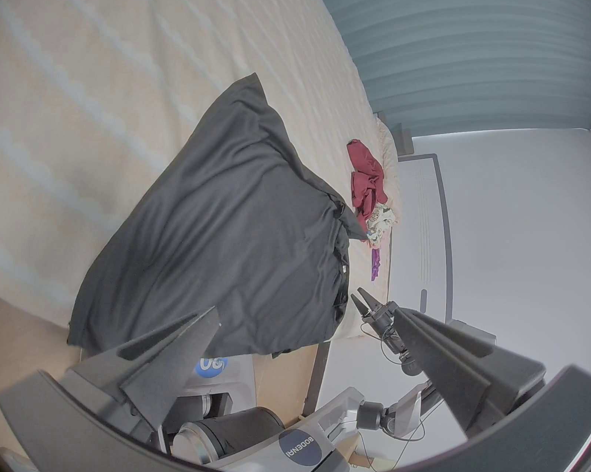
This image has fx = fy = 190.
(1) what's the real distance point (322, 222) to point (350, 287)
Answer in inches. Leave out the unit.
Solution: 12.4
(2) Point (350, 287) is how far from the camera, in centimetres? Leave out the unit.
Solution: 64.5
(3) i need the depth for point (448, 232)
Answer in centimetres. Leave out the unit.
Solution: 113.7
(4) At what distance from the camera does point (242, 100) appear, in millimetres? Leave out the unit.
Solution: 237
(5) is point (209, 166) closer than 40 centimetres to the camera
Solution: yes
